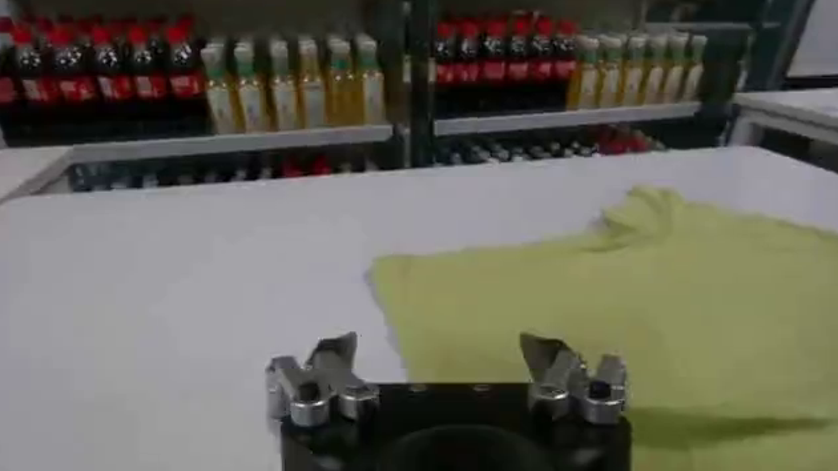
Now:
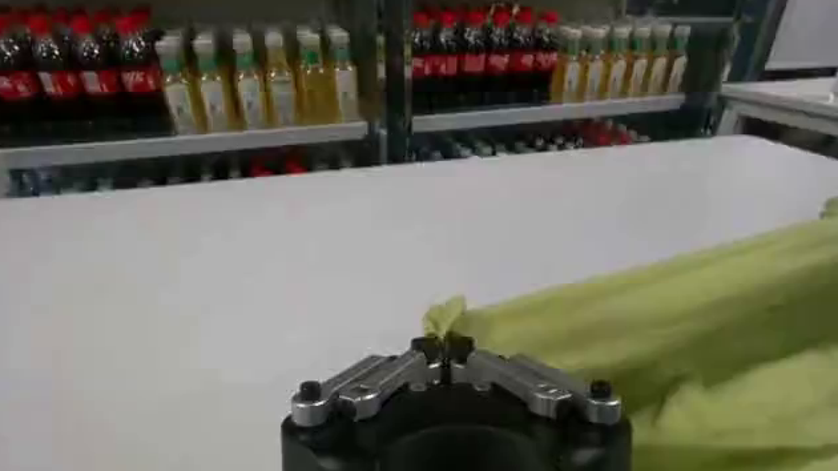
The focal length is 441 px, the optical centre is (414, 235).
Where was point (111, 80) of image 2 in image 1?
[160, 84]
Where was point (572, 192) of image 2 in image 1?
[580, 196]
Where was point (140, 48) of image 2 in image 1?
[187, 55]
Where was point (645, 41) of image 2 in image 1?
[661, 51]
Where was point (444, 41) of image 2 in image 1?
[466, 50]
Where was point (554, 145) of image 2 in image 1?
[570, 150]
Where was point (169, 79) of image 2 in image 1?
[212, 83]
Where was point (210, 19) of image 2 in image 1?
[248, 28]
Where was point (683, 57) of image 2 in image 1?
[698, 66]
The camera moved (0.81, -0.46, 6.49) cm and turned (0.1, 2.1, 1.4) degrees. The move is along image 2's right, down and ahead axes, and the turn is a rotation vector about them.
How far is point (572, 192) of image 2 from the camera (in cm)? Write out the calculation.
Match in image 1: (580, 196)
Lens distortion: small
Corrected for the turn = (580, 196) rotated by (-0.1, -2.1, -1.4) degrees = (561, 193)
Disparity in x = 561 − 572 = -11 px
Pixels from centre = 561 − 414 = 147 px
Depth = (focal length × move right − pixels from centre × move ahead) / disparity = (441 × 0.81 − 147 × 6.49) / (-11) = (357.21 − 954.03) / (-11) = -596.82 / (-11) = 54.3 cm
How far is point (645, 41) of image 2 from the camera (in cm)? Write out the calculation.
Match in image 1: (661, 51)
Lens distortion: small
Corrected for the turn = (661, 51) rotated by (-0.1, -2.1, -1.4) degrees = (636, 50)
Disparity in x = 636 − 645 = -9 px, too small to triangulate
Depth by eye ≈ 122.9 cm
